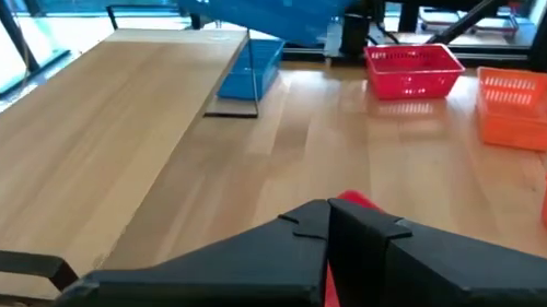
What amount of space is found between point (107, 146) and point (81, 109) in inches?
3.18

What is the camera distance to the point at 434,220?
0.406 m

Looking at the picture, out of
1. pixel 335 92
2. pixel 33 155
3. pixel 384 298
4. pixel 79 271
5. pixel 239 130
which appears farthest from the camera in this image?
pixel 335 92

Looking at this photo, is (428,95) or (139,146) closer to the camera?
(139,146)

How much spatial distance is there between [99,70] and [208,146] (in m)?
0.180

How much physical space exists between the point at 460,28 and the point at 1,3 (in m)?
3.180

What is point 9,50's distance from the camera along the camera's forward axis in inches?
132.64

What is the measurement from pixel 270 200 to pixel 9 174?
10.38 inches

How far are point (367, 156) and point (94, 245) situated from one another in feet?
1.232

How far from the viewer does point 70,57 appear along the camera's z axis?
10.499ft

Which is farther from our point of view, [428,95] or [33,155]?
[428,95]

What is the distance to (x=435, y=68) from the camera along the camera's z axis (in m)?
0.679

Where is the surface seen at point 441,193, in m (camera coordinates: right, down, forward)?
(0.214, 0.052, 0.438)

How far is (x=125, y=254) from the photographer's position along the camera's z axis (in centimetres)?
39.9

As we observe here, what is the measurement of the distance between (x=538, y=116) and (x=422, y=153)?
0.743 feet

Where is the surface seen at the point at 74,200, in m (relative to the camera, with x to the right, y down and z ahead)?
(-0.141, 0.034, 0.260)

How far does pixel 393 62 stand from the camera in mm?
688

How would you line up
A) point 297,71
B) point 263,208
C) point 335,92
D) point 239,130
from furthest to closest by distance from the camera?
point 297,71
point 335,92
point 239,130
point 263,208

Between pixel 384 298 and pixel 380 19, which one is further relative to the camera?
pixel 380 19

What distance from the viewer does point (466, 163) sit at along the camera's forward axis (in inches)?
18.91

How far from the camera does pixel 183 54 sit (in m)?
0.460

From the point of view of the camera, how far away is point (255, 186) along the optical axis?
471mm

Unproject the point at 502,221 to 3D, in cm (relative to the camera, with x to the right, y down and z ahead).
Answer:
(26.9, 8.0, 39.7)
